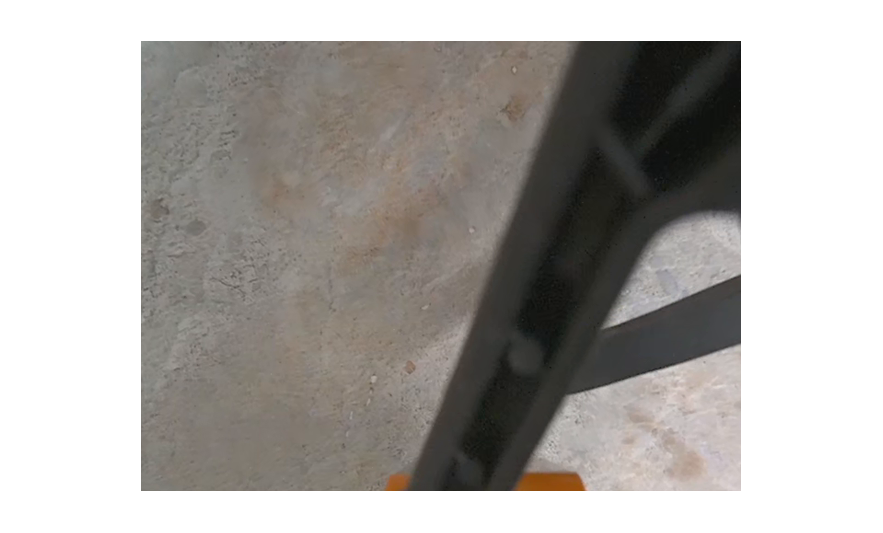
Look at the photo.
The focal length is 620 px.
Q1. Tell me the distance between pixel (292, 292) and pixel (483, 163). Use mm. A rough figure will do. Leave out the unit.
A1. 69

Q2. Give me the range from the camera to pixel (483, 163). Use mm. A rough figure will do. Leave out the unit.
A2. 198

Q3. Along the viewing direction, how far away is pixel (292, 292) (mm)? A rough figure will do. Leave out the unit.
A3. 193

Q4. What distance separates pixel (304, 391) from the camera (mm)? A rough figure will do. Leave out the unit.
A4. 187

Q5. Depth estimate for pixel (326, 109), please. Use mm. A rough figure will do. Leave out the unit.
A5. 204

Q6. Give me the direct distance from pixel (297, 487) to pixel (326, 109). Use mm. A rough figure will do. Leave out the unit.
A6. 108

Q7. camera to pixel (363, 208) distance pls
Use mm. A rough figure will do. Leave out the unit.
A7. 197

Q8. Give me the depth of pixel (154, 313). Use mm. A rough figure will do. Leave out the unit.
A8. 194

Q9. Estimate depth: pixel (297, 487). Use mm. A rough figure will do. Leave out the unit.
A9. 181

